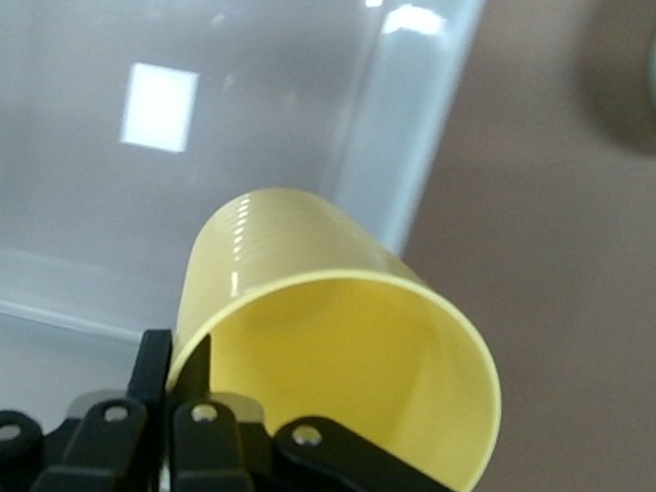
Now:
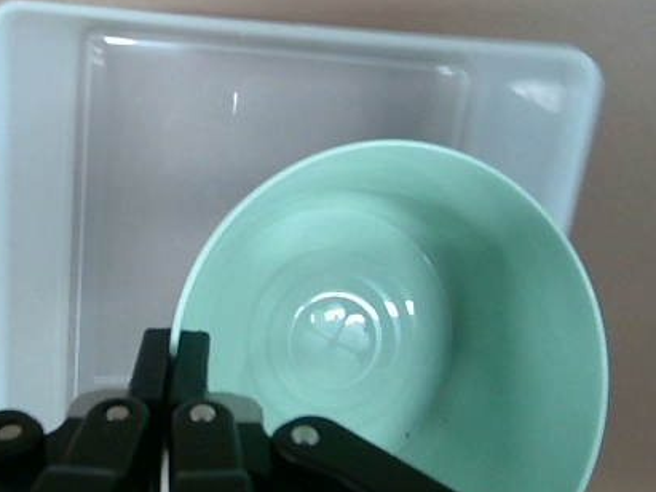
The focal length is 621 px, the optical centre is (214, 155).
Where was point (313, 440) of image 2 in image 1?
on the gripper
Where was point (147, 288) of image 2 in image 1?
[50, 81]
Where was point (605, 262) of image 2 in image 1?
[528, 110]
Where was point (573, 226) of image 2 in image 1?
[501, 66]
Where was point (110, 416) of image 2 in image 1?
on the gripper
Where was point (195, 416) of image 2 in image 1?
on the gripper
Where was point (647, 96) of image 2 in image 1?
out of view
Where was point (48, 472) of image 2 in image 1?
on the gripper
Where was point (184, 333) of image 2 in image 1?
on the gripper
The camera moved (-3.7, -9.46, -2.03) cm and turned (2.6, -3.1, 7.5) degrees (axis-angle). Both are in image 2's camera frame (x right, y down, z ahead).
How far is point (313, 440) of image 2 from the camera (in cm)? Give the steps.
In image 1: it moves with the camera, so can't triangulate
Depth ≈ 10.8 cm
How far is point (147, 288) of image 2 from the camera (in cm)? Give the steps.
In image 1: (50, 81)
Lens distortion: small
Without the rotation = (50, 81) rotated by (-2.6, 3.1, -7.5) degrees = (80, 130)
Shift in y = 130 − 288 = -158 px
Pixels from centre = 130 − 155 = -25 px
Depth = (focal length × move down − pixels from centre × move ahead) ÷ shift = (621 × (-9.46) − (-25) × (-2.03)) ÷ (-158) = (-5874.66 − 50.75) ÷ (-158) = -5925.41 ÷ (-158) = 37.5 cm
